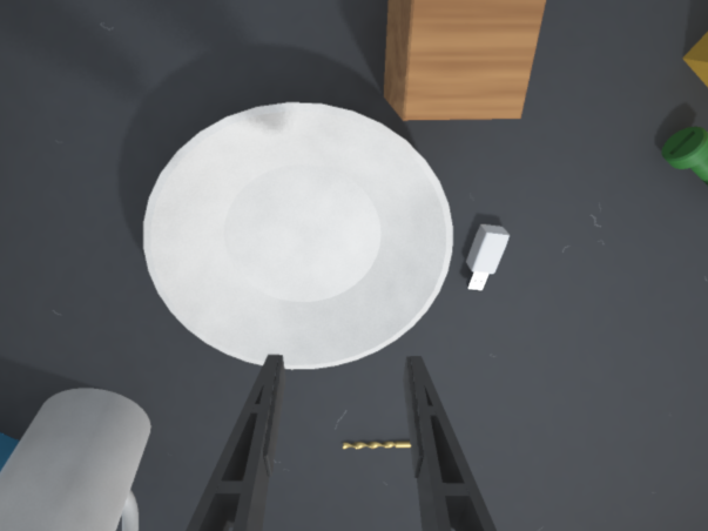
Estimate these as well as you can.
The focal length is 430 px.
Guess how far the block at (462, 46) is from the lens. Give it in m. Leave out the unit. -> 0.140
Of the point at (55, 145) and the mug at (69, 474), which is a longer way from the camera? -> mug at (69, 474)
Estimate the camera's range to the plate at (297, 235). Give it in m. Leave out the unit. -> 0.216
